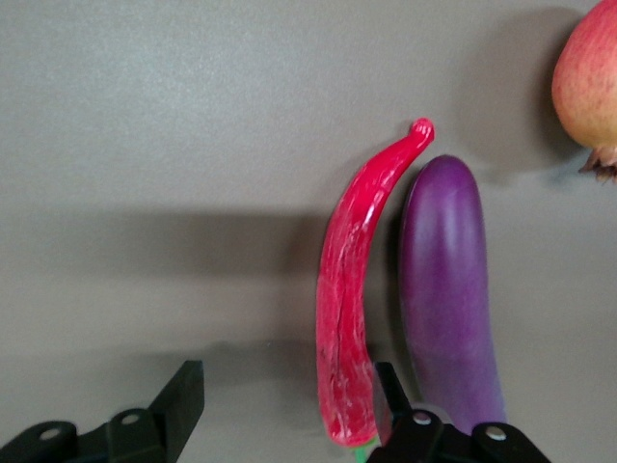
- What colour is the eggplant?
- The eggplant is purple.
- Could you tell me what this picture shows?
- A robot gripper's two black fingers reach in over a plain pale surface holding a chili pepper, an eggplant and, at the top right edge, part of a pomegranate.
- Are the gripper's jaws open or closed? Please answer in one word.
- Open
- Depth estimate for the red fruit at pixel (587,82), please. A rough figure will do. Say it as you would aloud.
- fifteen centimetres
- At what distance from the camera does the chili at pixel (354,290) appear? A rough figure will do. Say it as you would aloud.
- sixteen centimetres
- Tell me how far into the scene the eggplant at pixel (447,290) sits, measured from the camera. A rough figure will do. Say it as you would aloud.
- sixteen centimetres
